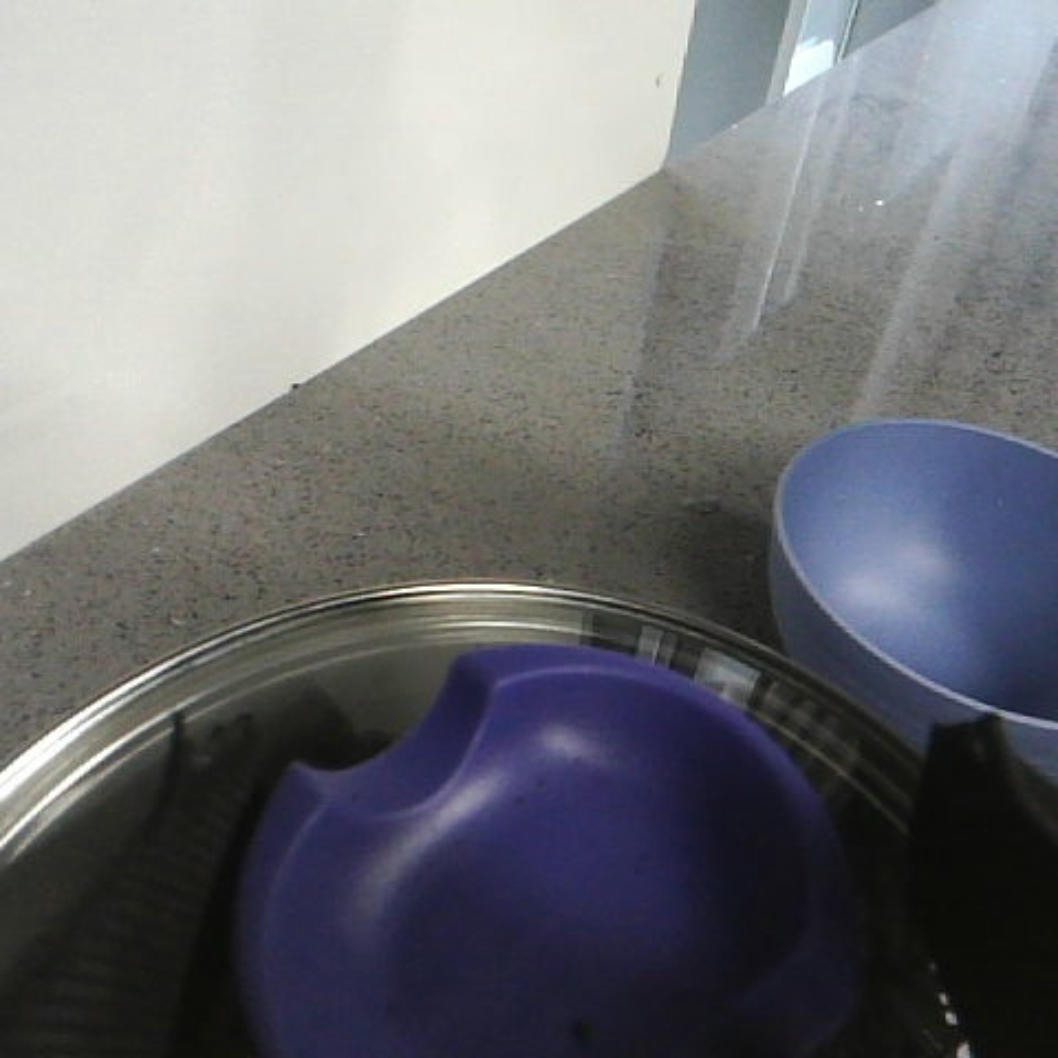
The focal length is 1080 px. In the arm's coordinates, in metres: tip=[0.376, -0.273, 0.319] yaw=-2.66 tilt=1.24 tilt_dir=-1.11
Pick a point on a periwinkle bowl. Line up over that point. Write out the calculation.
Periwinkle bowl: at (964, 574)
Going straight down, the gripper lands at: (591, 826)
Offset right in the image ≈ 0.159 m
Offset up in the image ≈ 0.234 m
Image right, in the arm's axes = (cos(yaw), sin(yaw)) = (cos(-2.66), sin(-2.66)) = (-0.886, -0.463)
Image up, in the arm's axes = (-sin(yaw), cos(yaw)) = (0.463, -0.886)
Move = offset right · image right + offset up · image up = 0.159 · (-0.886, -0.463) + 0.234 · (0.463, -0.886) = (-0.033, -0.281) m
New position = tip + move = (0.376, -0.273) + (-0.033, -0.281) = (0.343, -0.554) m
Length of the move = √((-0.033)² + (-0.281)²) = 0.283 m
Already lined up (within 0.02 m)? 0.283 ≥ 0.02, so no
